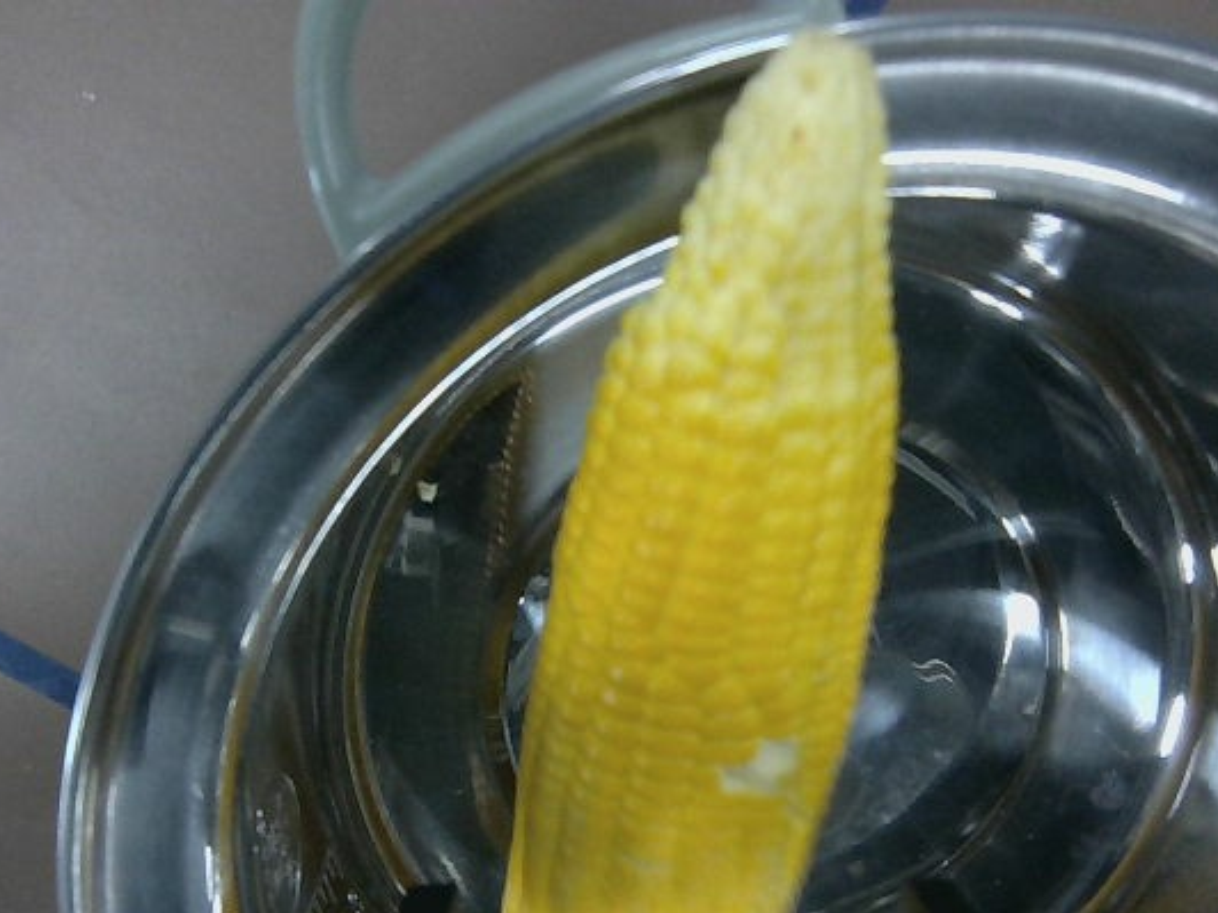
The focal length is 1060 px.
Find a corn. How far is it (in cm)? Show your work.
Pixel: (694, 685)
Edge pixels: (557, 543), (873, 599)
Apparent size = √((873 - 557)² + (599 - 543)²) = 321 px
Real size ≈ 4.4 cm
Depth = focal length × real size / apparent size = 1060 × 4.4 / 321 = 14.5 cm
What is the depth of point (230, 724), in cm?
15.6
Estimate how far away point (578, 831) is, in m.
0.159
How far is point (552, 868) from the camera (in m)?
0.164
